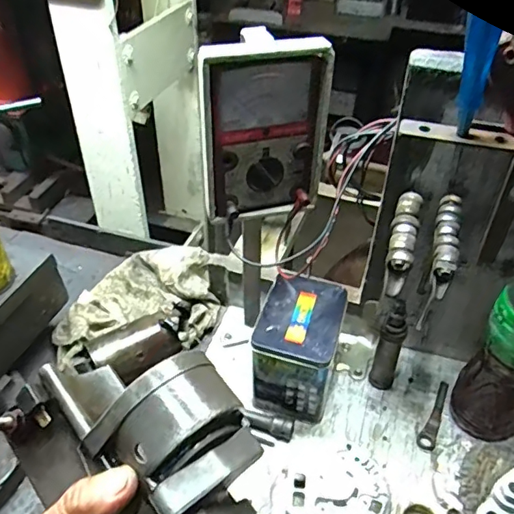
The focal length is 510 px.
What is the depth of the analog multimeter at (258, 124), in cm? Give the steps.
Opposite edges: (263, 25), (263, 211)
Actual span across the line of sight ≈ 18.2 cm
Span in pixels = 211 - 25 = 186 px
Depth = focal length · actual span / span in pixels = 510 · 18.2 / 186 = 49.9 cm
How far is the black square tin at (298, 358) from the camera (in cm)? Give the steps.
Opposite edges: (311, 277), (281, 413)
Actual span across the line of sight ≈ 17.4 cm
Span in pixels = √((311 - 281)² + (413 - 277)²) = 139 px
Depth = focal length · actual span / span in pixels = 510 · 17.4 / 139 = 63.8 cm
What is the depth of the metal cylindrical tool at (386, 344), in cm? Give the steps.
Opposite edges: (402, 300), (377, 388)
Actual span across the line of sight ≈ 11.5 cm
Span in pixels = √((402 - 377)² + (388 - 300)²) = 91 px
Depth = focal length · actual span / span in pixels = 510 · 11.5 / 91 = 64.5 cm
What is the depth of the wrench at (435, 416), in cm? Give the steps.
Opposite edges: (441, 381), (425, 450)
Actual span across the line of sight ≈ 8.8 cm
Span in pixels = √((441 - 425)² + (450 - 381)²) = 71 px
Depth = focal length · actual span / span in pixels = 510 · 8.8 / 71 = 63.2 cm
